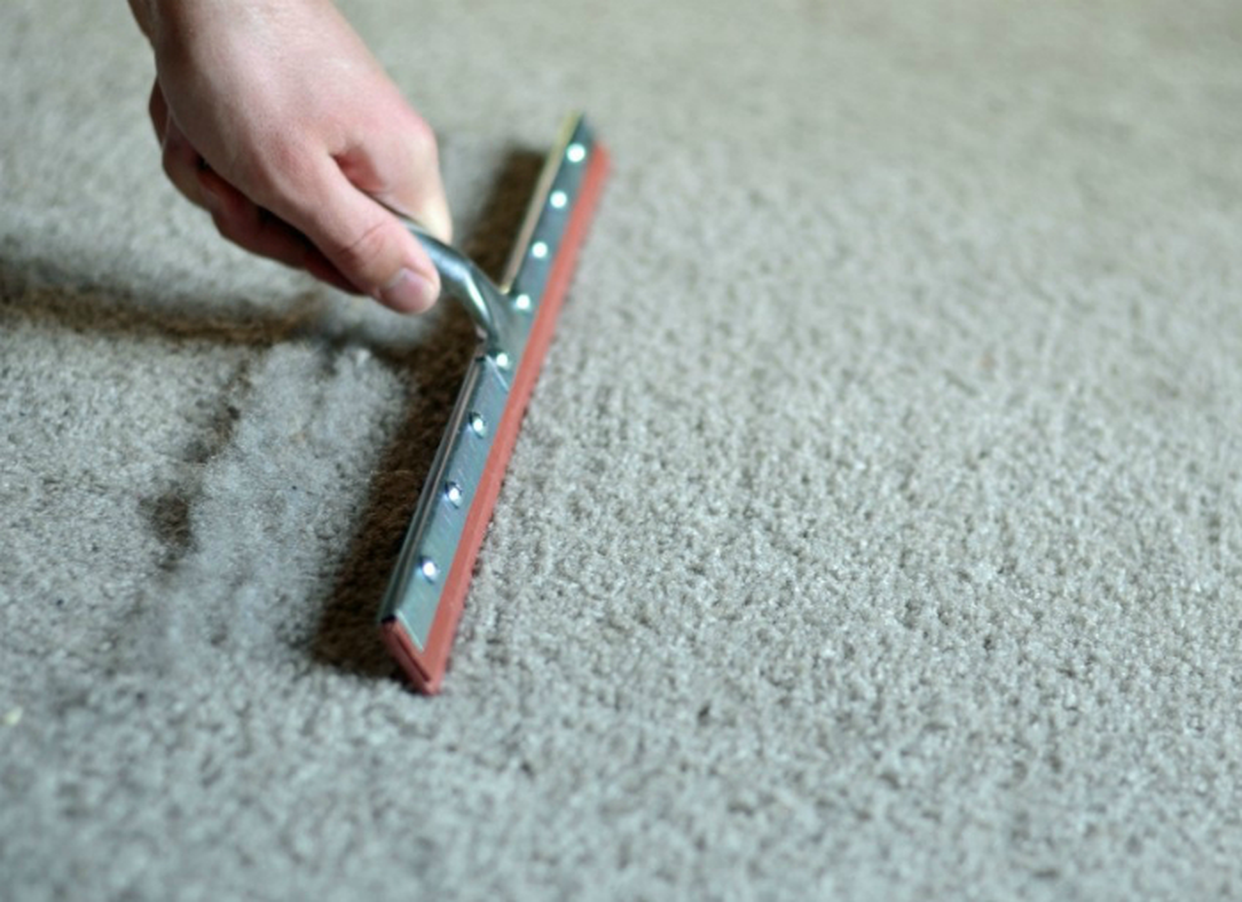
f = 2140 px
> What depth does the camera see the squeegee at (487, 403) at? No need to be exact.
88 centimetres.
